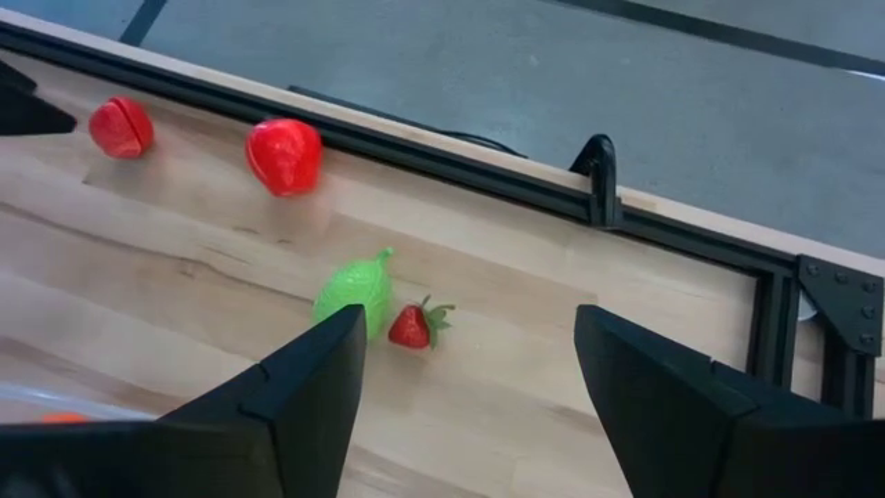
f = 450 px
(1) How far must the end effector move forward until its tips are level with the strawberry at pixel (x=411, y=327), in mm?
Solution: Approx. 184 mm.
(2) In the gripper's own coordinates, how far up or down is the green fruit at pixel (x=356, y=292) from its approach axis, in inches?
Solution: 3.3 in down.
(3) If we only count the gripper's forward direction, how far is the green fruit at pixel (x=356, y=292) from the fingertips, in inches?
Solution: Approx. 7.3 in.
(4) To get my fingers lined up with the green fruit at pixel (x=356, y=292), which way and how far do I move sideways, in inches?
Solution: 2.7 in left.
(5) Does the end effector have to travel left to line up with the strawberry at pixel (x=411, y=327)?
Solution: Yes.
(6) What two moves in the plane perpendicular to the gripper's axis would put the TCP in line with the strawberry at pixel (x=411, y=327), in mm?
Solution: 32 mm left; 109 mm down.
